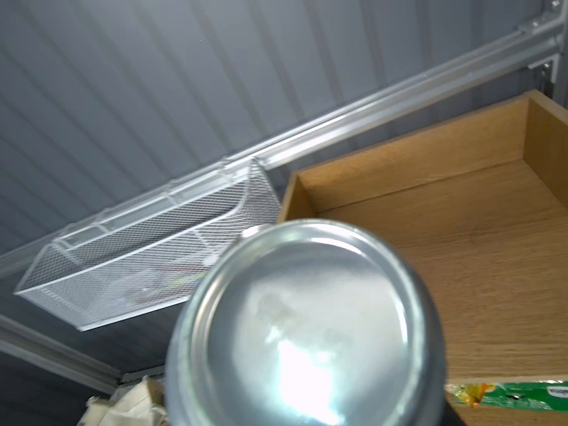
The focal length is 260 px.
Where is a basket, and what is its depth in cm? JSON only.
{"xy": [138, 270], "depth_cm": 36.8}
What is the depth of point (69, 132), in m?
0.362
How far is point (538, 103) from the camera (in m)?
0.282
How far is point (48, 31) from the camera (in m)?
0.288
